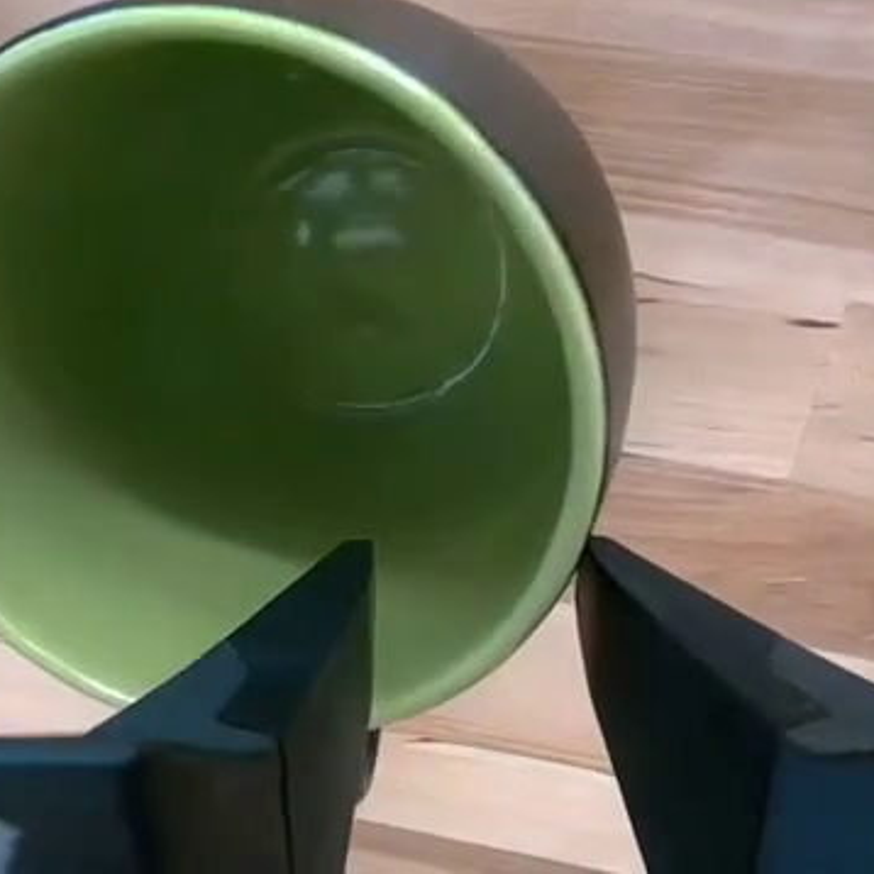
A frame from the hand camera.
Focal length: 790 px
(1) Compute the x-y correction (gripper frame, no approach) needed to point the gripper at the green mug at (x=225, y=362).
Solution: 4.9 cm to the left and 1.3 cm up, then it's aligned.
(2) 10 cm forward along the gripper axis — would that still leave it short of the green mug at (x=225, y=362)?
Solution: No
